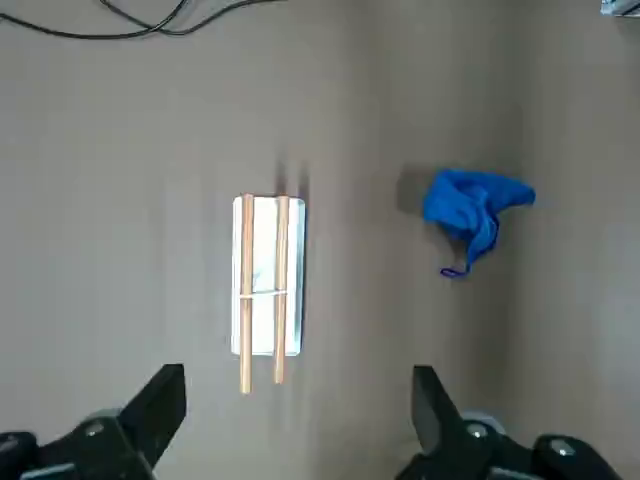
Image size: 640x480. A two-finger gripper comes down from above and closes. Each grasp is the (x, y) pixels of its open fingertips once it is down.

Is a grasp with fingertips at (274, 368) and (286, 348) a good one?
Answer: No

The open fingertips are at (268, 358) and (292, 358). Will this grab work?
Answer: Yes

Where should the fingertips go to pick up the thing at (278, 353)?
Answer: [[268, 358], [291, 358]]

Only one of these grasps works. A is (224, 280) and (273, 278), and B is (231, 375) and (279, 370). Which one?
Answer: A

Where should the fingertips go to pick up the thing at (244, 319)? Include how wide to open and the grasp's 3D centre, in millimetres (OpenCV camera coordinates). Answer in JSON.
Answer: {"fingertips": [[234, 291], [263, 292]], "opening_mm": 37, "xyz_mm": [-94, 60, 503]}

